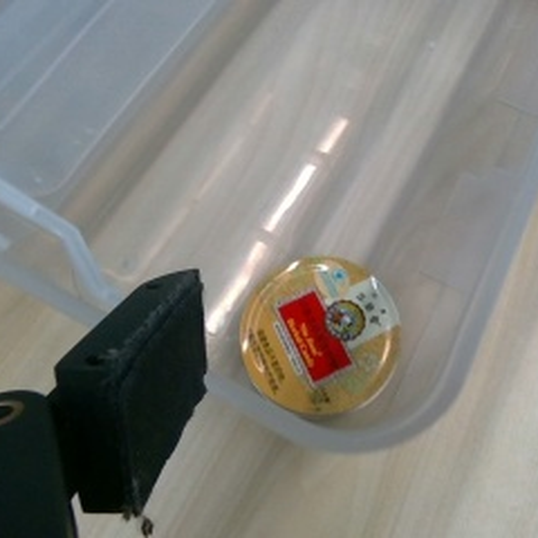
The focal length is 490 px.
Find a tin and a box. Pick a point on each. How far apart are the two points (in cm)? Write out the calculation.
Tin: pixel (319, 335), depth ≈ 20.9 cm
Box: pixel (492, 279), depth ≈ 25.1 cm
Gap across the image ≈ 9.0 cm
Depth gap = 25.1 - 20.9 = 4.2 cm
Distance = sqrt(gap across the image^2 + depth gap^2) = sqrt(9.0^2 + 4.2^2) = 9.9 cm
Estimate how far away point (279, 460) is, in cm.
21.7
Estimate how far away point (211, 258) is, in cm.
25.2
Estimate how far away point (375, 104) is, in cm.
28.9
